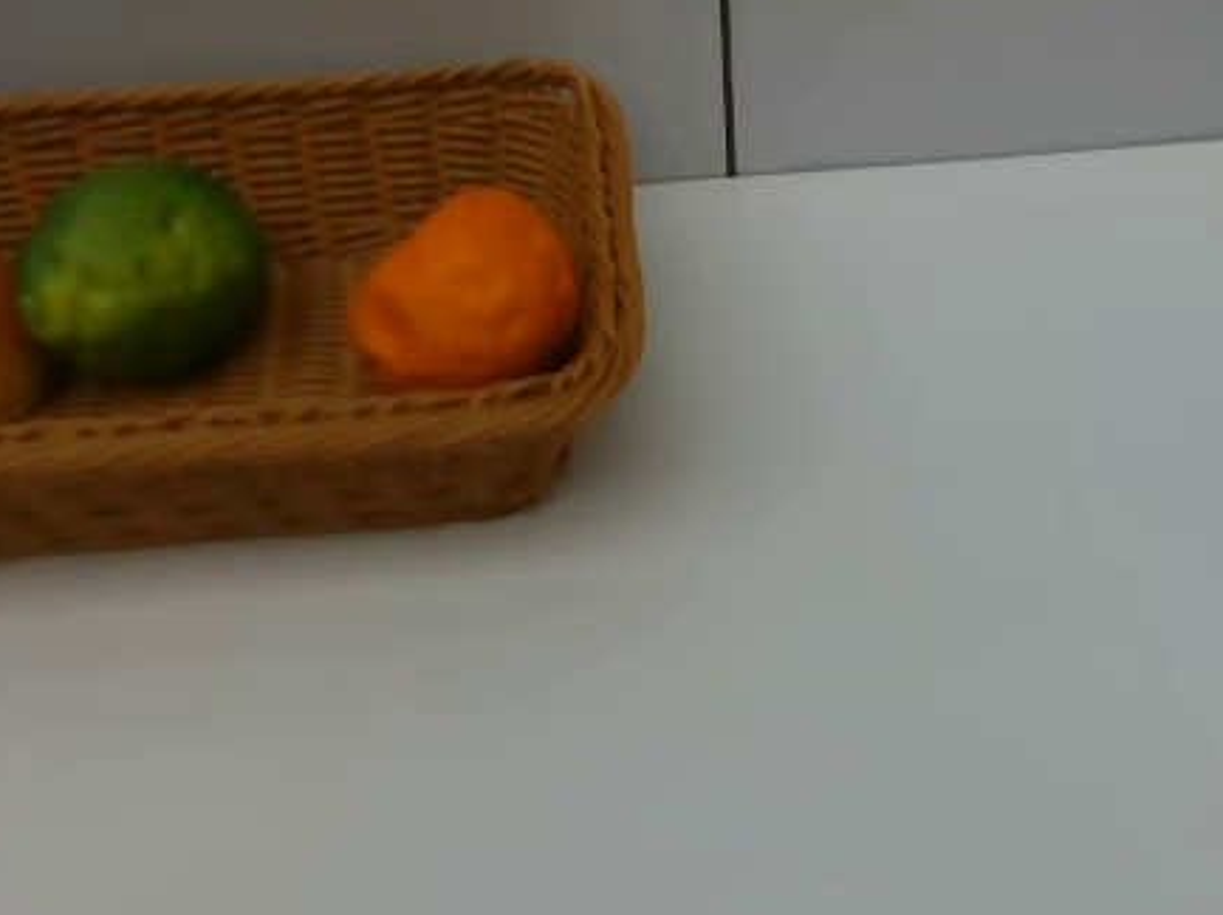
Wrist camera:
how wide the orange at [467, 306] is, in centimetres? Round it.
About 7 centimetres, judging by the image.
